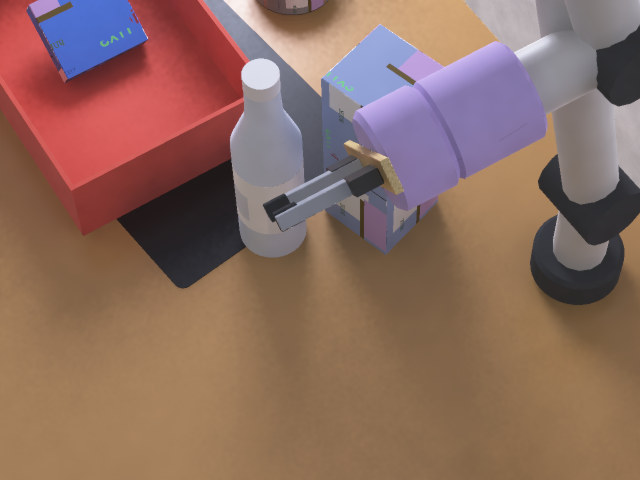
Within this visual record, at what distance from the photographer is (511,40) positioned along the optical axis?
7.817ft

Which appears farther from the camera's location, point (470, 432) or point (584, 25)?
point (470, 432)

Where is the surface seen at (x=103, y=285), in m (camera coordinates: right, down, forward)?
(-0.191, 0.040, 1.482)

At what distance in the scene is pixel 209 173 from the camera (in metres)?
1.54

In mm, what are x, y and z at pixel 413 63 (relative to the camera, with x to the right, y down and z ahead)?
(75, -142, 1352)

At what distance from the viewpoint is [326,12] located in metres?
1.64

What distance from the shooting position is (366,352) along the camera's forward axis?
1.44m

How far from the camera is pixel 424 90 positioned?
1086mm

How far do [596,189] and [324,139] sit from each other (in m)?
0.24

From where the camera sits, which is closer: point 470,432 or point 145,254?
point 470,432

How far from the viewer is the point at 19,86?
5.220 ft

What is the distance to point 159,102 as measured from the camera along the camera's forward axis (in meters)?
1.58

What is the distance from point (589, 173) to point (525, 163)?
0.25 meters

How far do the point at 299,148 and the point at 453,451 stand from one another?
281 millimetres

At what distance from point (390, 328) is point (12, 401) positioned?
328mm

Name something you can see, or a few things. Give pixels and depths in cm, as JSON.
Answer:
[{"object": "box", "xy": [85, 32], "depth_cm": 157.3}]

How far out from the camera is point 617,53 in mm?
1084

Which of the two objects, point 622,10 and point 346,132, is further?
point 346,132
